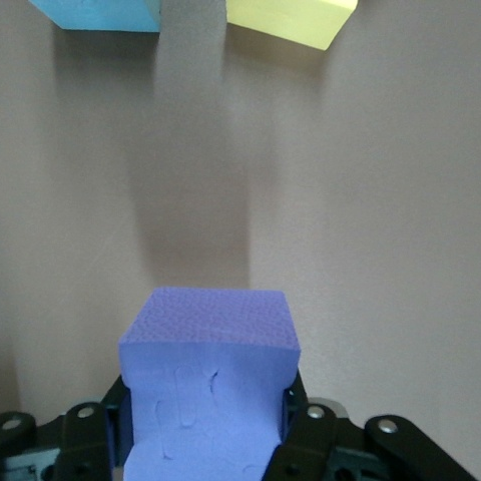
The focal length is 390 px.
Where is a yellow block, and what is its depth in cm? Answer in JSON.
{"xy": [310, 22], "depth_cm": 20.2}
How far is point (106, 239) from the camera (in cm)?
25.5
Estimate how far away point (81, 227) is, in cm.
25.4
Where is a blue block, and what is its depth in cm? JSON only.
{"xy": [123, 15], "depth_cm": 20.9}
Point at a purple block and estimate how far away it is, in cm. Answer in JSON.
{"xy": [209, 356], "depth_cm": 12.8}
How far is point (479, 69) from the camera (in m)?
0.236
